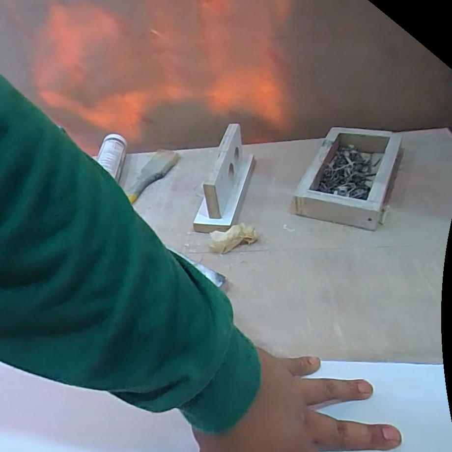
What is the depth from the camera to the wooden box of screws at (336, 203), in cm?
58.0
